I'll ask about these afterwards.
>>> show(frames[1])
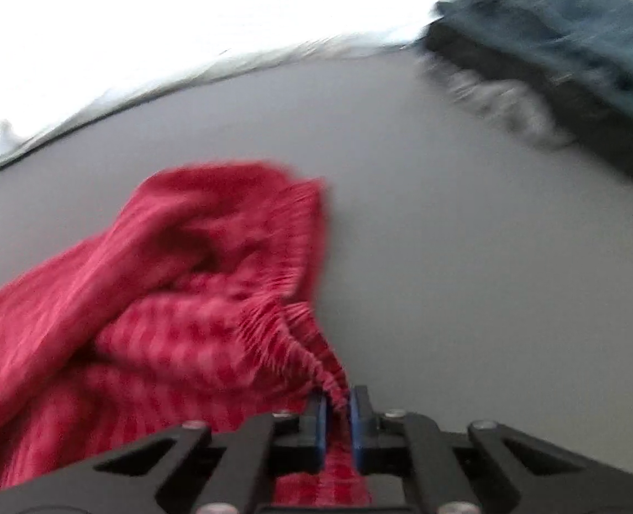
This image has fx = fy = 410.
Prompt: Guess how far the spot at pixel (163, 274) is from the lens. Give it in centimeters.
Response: 20.1 centimetres

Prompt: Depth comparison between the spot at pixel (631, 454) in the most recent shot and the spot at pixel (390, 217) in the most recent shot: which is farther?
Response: The spot at pixel (390, 217) in the most recent shot

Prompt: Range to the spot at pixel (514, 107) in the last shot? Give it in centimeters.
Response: 39.8 centimetres

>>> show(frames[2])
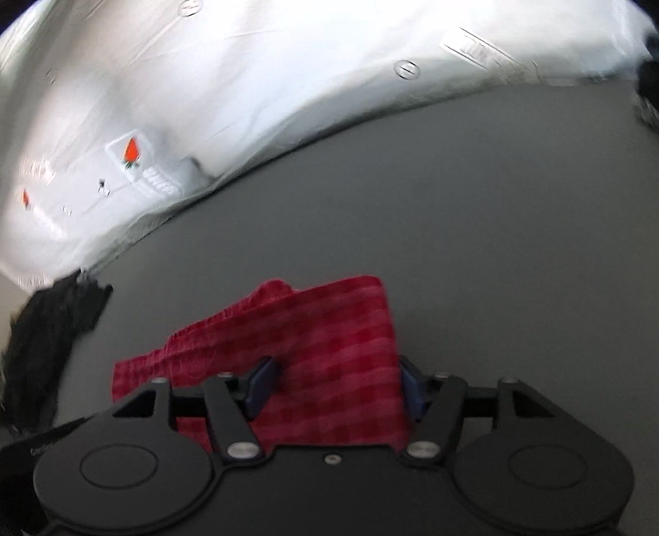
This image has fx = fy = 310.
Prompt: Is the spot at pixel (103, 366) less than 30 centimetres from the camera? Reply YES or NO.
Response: NO

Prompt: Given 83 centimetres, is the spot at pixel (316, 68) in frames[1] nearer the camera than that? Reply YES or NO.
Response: YES

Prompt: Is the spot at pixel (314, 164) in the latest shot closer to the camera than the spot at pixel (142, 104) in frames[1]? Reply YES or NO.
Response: YES

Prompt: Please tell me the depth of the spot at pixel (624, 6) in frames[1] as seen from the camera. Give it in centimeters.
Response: 32.1 centimetres

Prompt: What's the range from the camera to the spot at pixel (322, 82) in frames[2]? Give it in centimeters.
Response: 35.5 centimetres

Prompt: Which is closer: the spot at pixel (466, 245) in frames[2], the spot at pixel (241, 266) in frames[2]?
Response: The spot at pixel (466, 245) in frames[2]

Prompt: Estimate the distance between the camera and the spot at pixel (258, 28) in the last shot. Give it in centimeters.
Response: 28.1 centimetres

